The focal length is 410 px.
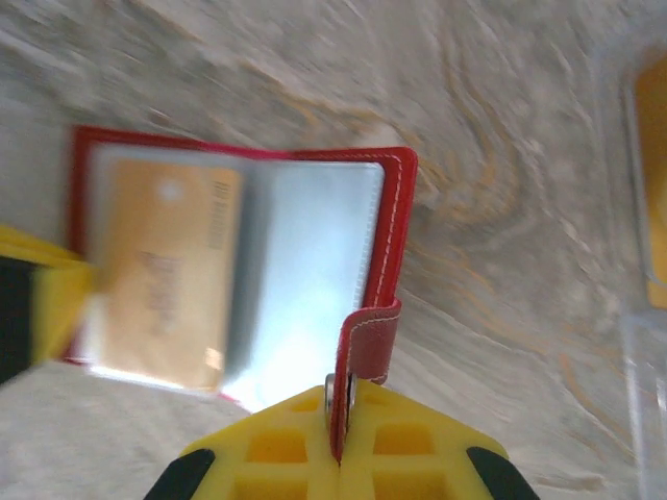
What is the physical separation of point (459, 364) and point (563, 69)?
0.118 m

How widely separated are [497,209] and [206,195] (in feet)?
0.361

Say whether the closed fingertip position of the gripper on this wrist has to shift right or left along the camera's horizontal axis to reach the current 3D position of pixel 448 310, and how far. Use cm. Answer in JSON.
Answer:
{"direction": "right", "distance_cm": 4.3}

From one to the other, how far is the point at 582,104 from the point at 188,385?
0.600 ft

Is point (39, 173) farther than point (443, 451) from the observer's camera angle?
Yes

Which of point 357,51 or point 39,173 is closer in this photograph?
point 357,51

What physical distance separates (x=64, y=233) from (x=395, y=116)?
6.03 inches

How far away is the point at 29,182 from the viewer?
0.181 metres

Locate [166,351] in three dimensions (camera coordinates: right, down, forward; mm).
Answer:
(-66, 40, 159)

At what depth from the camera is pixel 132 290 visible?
6.32 inches

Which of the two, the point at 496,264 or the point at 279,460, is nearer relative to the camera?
the point at 279,460

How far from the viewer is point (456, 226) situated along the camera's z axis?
6.17 inches

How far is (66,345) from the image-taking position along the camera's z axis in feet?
0.575

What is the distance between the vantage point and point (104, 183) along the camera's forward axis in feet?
0.542

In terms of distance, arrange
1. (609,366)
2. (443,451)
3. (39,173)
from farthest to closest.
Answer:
(39,173) → (609,366) → (443,451)

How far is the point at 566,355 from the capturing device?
0.154 metres

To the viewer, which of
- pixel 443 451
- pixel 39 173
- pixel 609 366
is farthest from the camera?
pixel 39 173

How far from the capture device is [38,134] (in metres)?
0.180

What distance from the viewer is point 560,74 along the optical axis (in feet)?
0.488

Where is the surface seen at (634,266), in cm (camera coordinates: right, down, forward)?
(11.1, 0.6, 14.9)

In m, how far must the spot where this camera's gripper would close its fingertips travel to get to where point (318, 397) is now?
0.011

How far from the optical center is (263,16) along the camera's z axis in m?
0.163

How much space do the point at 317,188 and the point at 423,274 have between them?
54 millimetres

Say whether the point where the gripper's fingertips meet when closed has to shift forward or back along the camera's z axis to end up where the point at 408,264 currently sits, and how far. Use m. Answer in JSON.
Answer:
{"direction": "forward", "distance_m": 0.067}

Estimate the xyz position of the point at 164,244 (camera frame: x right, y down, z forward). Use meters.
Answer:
(-0.066, -0.002, 0.157)

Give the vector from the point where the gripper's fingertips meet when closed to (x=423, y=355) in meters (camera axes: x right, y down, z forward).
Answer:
(0.034, 0.006, 0.068)

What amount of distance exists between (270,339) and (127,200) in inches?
3.08
